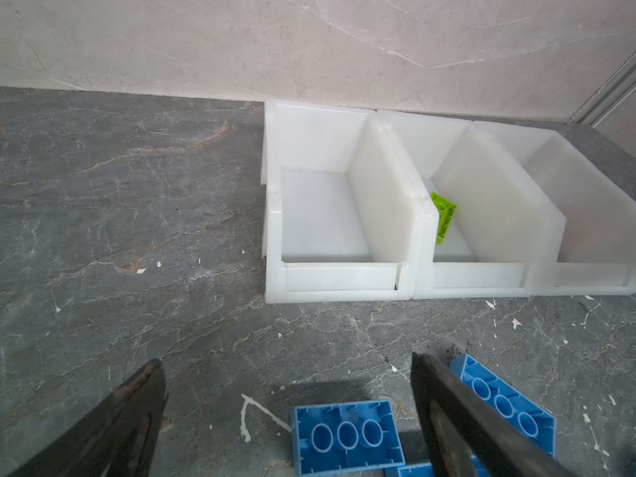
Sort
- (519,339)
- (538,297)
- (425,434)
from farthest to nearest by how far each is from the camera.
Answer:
(538,297) → (519,339) → (425,434)

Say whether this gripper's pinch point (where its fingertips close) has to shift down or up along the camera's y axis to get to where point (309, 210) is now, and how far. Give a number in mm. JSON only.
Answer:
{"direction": "up", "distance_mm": 76}

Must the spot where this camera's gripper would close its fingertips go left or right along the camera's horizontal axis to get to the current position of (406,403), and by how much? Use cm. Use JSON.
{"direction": "right", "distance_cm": 7.4}

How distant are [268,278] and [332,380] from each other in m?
0.086

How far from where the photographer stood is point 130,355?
0.592ft

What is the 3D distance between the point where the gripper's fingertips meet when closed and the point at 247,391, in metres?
0.113

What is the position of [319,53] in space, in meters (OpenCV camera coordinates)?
(0.000, -0.268, 0.404)

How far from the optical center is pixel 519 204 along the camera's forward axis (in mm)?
263

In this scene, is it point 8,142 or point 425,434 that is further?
point 8,142

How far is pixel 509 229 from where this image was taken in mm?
273

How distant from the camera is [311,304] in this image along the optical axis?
0.772ft

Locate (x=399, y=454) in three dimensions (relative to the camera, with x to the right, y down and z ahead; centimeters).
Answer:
(4.7, 12.0, 17.2)

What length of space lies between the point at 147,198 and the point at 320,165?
194 mm

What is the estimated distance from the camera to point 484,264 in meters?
0.245

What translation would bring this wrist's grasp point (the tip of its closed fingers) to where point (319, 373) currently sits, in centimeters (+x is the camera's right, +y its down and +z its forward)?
(1.0, 4.8, 11.1)

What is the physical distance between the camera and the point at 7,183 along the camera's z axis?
0.744 ft

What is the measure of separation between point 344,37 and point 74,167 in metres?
0.392

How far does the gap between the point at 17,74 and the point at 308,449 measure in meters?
0.542

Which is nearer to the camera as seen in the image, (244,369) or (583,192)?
(244,369)

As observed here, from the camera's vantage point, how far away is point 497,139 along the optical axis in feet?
1.114

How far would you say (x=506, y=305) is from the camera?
28.6 centimetres

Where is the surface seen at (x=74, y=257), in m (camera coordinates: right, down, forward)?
(-0.205, 0.015, 0.206)

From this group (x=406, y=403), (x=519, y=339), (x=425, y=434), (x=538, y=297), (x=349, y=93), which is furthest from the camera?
(x=349, y=93)

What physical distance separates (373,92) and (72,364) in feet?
1.701

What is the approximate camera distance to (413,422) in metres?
0.205

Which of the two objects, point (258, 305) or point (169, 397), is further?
point (258, 305)

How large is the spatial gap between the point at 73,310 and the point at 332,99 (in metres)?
0.448
